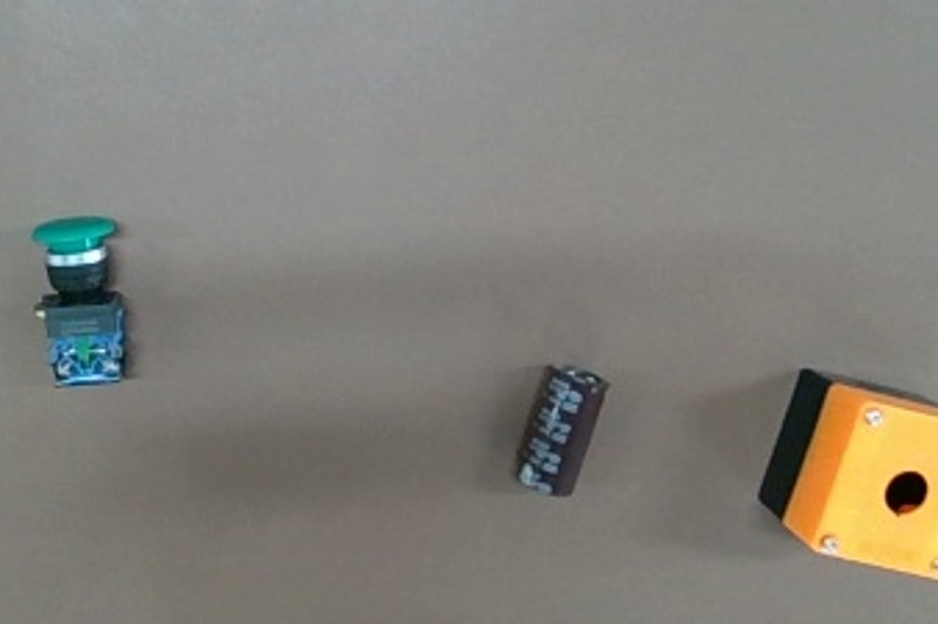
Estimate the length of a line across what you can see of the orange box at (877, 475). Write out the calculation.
Real size ~ 8.2 cm
Opposite edges: (850, 559), (904, 396)
Size in the image = sqrt((904 - 850)**2 + (559 - 396)**2) = 172 px
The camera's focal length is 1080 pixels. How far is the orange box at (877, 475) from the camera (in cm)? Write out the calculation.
Distance = focal length * real size / size in the image = 1080 * 8.2 / 172 = 51.5 cm
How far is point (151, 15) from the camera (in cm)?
51.1
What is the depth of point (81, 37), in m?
0.512
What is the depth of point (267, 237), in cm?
53.5
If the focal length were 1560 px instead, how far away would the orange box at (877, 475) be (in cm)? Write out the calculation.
Distance = focal length * real size / size in the image = 1560 * 8.2 / 172 = 74.4 cm
